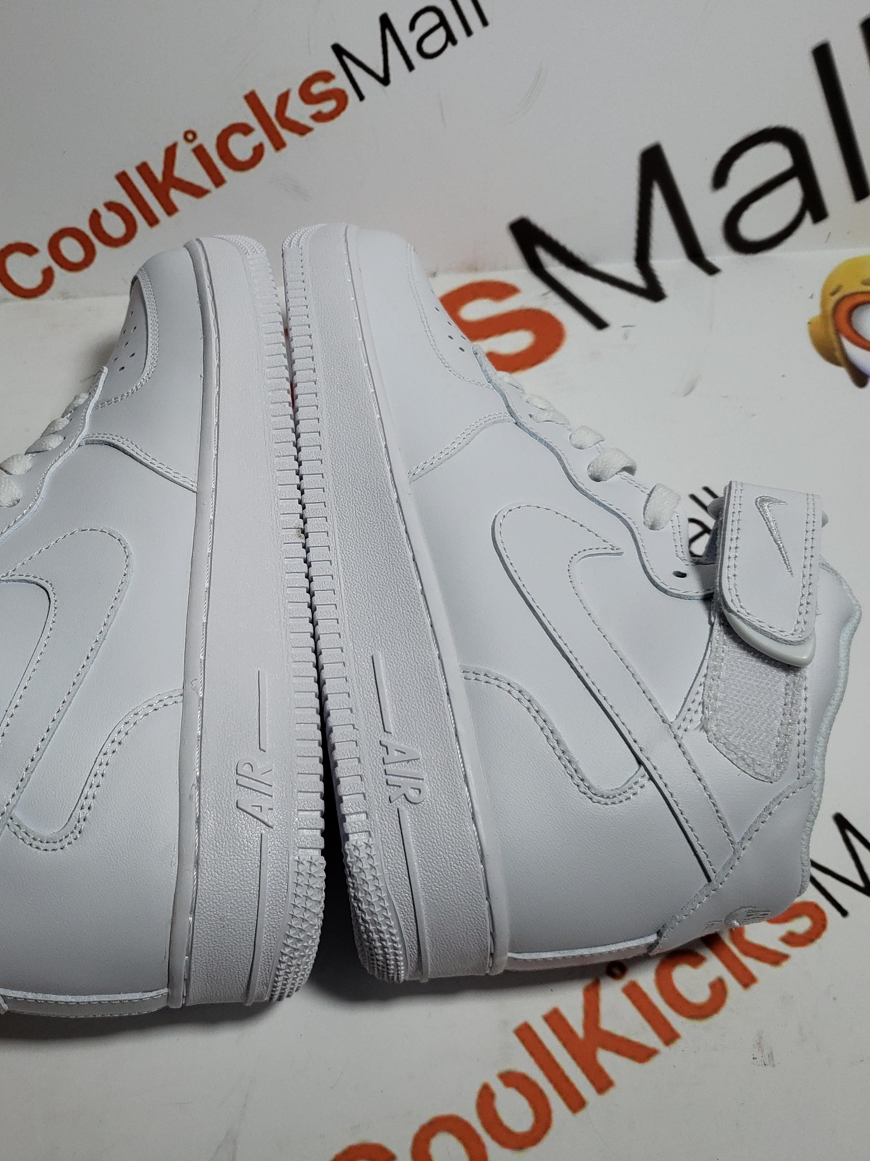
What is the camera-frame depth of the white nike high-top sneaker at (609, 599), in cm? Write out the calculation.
Edge pixels: (390, 235), (560, 963)
Real size parallel to the image plane ~ 26.1 cm
Apparent size = sqrt((560 - 390)**2 + (963 - 235)**2) = 748 px
Focal length ~ 1160 px
Depth = focal length * real size / apparent size = 1160 * 26.1 / 748 = 40.5 cm
